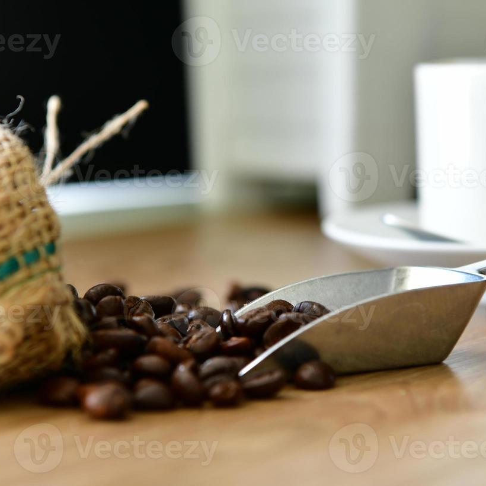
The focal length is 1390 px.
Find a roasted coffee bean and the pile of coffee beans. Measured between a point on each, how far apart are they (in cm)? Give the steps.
Roasted coffee bean: at (120, 341), depth: about 31.6 cm
Pile of coffee beans: at (177, 352), depth: about 31.5 cm
Difference in the image plane: about 1.3 cm
Depth difference = 31.6 - 31.5 = 0.1 cm
Straight-line distance = sqrt(difference in the image plane^2 + depth difference^2) = sqrt(1.3^2 + 0.1^2) = 1.3 cm
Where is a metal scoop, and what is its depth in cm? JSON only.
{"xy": [404, 307], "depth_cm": 31.8}
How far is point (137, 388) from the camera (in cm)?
30.4
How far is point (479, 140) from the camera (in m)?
0.405
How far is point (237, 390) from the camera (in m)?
0.304
